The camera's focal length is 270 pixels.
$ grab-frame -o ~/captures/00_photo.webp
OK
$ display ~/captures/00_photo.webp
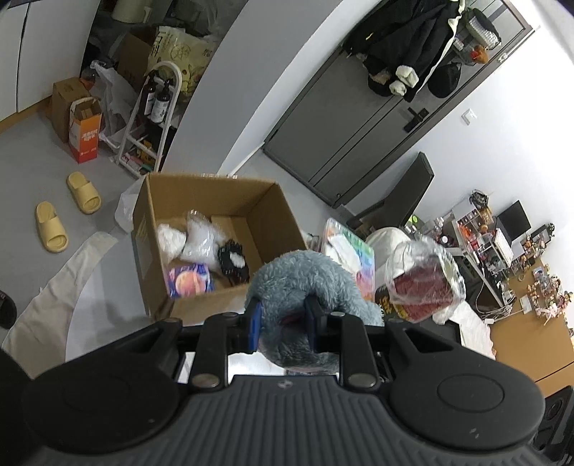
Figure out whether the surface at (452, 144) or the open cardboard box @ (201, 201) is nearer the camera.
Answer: The open cardboard box @ (201, 201)
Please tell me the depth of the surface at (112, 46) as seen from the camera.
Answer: Around 100.3 cm
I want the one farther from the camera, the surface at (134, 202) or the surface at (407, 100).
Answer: The surface at (407, 100)
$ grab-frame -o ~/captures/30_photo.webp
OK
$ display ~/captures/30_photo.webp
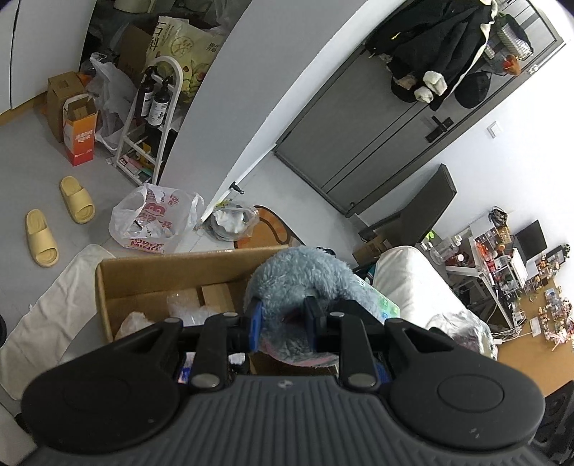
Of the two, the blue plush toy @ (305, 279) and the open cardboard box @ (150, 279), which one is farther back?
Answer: The open cardboard box
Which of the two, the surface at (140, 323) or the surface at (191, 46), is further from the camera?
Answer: The surface at (191, 46)
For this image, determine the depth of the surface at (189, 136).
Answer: Around 83.7 cm
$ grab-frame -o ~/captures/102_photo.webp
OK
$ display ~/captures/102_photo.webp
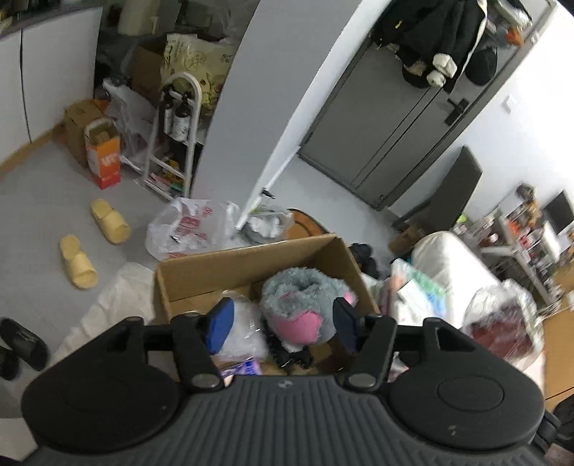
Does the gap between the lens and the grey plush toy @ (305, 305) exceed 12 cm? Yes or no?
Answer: Yes
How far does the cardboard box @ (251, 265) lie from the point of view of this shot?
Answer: Around 27.0 cm
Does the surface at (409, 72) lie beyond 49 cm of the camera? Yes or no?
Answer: Yes
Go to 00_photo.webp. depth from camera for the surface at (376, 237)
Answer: Around 143.2 cm
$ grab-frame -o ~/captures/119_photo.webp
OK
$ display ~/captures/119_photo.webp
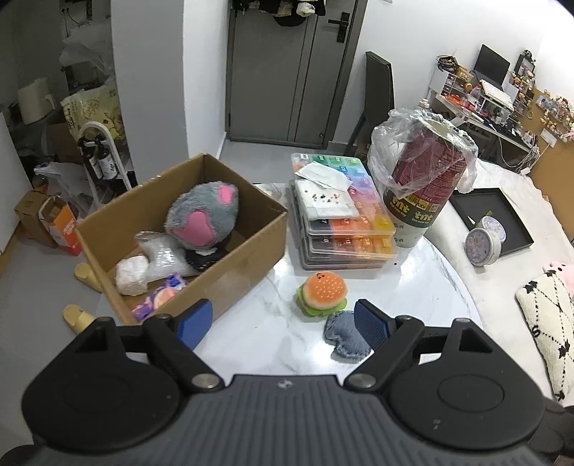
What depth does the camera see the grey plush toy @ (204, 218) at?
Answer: Around 29.1 cm
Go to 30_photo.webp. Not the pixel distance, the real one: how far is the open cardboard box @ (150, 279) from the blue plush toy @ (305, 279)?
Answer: Around 16.2 cm
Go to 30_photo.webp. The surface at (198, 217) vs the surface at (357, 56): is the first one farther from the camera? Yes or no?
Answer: No
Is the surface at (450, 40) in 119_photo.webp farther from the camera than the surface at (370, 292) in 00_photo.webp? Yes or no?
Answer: Yes
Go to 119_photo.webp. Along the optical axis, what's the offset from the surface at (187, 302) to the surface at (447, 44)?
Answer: Around 95.1 cm
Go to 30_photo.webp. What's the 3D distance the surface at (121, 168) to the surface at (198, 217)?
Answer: Around 48.4 cm
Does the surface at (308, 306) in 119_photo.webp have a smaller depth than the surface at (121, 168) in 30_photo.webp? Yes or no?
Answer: Yes
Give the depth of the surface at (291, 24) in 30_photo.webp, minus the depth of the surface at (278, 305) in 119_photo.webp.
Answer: 19.4 cm
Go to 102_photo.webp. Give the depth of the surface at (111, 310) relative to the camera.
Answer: Around 77.4 cm
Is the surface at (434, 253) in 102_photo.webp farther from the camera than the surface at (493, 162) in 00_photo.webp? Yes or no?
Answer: No
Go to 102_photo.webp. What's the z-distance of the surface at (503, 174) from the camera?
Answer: Around 128.3 cm
